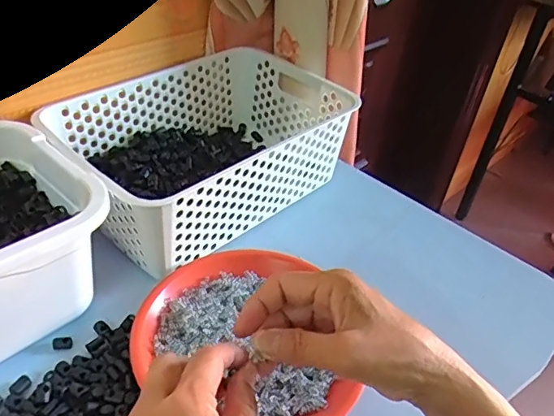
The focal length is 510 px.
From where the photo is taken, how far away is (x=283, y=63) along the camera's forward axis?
63.7cm

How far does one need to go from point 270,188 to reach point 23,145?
9.45 inches

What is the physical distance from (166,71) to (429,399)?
45.6 cm

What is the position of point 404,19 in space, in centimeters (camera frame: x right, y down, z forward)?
(32.7, -48.1, 129.4)

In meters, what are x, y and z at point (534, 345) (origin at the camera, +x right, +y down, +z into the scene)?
(0.282, 0.151, 0.553)

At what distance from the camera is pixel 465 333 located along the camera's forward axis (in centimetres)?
61.5

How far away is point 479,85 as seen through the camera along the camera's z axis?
4.624ft

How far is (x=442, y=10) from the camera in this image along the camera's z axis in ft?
4.360

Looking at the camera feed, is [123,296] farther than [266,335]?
Yes

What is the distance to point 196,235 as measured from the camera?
48.2 cm

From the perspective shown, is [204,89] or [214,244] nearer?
[214,244]

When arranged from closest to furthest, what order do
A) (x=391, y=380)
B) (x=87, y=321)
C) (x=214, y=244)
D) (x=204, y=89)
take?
(x=391, y=380)
(x=87, y=321)
(x=214, y=244)
(x=204, y=89)

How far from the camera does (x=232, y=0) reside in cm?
59.1

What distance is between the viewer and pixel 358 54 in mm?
619

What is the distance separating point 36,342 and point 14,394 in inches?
1.97

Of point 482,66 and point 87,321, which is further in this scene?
point 482,66

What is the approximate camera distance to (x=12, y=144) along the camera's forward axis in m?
0.471

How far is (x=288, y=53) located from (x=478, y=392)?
46.7 cm

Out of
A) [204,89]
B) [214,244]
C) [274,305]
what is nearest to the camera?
[274,305]

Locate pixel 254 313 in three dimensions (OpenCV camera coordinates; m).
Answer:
(-0.015, 0.068, 0.329)

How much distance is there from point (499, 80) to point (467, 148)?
0.225 metres

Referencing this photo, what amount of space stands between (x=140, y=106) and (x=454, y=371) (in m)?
0.446

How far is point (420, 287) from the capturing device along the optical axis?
2.079ft
